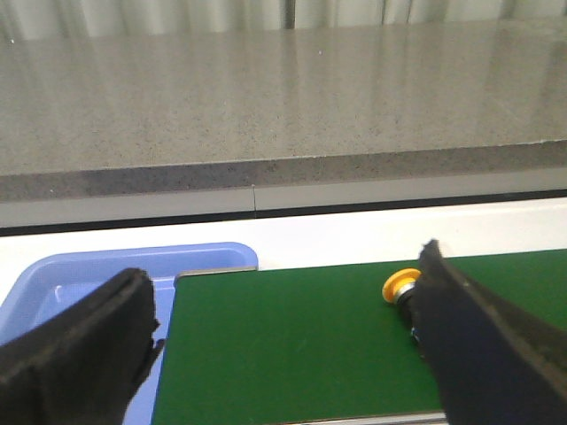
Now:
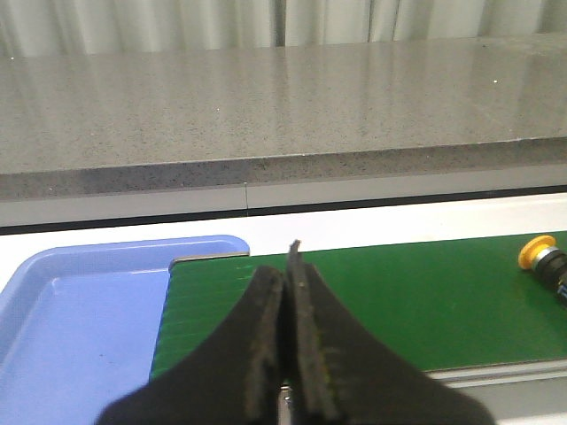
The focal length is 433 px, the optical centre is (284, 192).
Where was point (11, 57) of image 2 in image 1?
[12, 41]
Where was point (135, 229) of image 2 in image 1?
[140, 232]
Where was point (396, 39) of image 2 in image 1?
[411, 21]
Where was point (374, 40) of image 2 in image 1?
[388, 22]
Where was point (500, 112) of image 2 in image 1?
[523, 108]
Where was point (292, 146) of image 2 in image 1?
[303, 146]
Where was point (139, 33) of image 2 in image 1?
[143, 15]
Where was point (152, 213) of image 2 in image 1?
[157, 215]
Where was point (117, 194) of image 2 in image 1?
[120, 196]
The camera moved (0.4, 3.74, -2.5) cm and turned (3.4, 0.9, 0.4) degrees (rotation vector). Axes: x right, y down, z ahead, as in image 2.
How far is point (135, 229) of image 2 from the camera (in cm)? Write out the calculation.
Same point in image 1: (140, 232)
Lens distortion: small
Corrected for the turn = (140, 232) rotated by (-3.4, -0.9, -0.4) degrees = (132, 259)
Shift in y = 259 − 229 = 30 px
Pixels from centre = 259 − 192 = 67 px
Depth = (focal length × move down − pixels from centre × move ahead) ÷ shift = (433 × 3.74 − 67 × (-2.5)) ÷ 30 = (1619.42 − (-167.5)) ÷ 30 = 1786.92 ÷ 30 = 59.6 cm
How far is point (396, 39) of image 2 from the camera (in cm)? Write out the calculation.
Same point in image 1: (411, 21)
Lens distortion: small
Corrected for the turn = (411, 21) rotated by (-3.4, -0.9, -0.4) degrees = (400, 50)
Shift in y = 50 − 39 = 11 px
Pixels from centre = 50 − 192 = -142 px
Depth = (focal length × move down − pixels from centre × move ahead) ÷ shift = (433 × 3.74 − (-142) × (-2.5)) ÷ 11 = (1619.42 − 355) ÷ 11 = 1264.42 ÷ 11 = 114.9 cm
